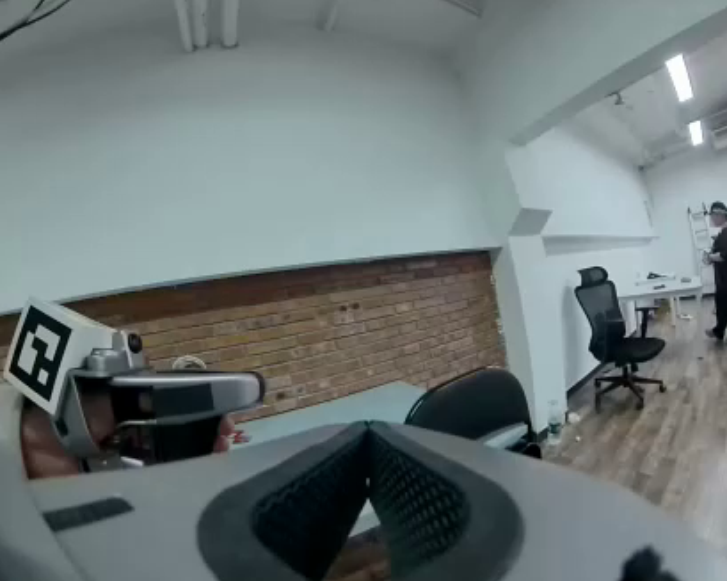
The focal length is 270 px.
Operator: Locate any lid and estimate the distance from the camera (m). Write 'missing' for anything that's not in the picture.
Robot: missing
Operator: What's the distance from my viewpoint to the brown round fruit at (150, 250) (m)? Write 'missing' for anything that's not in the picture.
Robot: missing
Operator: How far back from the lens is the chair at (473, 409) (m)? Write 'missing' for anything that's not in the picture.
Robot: 0.62
